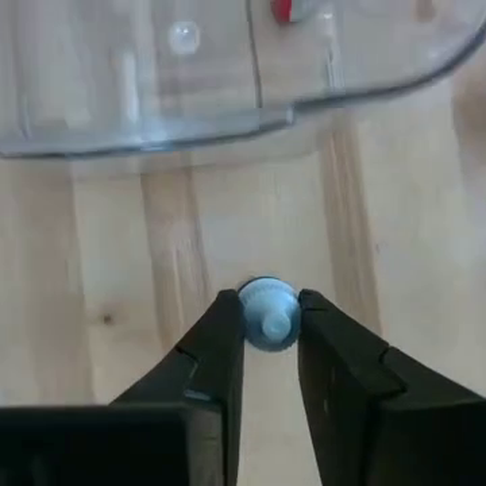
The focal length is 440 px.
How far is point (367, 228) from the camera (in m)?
0.20
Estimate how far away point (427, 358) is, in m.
0.20
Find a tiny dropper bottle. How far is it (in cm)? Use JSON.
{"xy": [266, 315], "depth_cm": 9.8}
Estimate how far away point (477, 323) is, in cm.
19.6
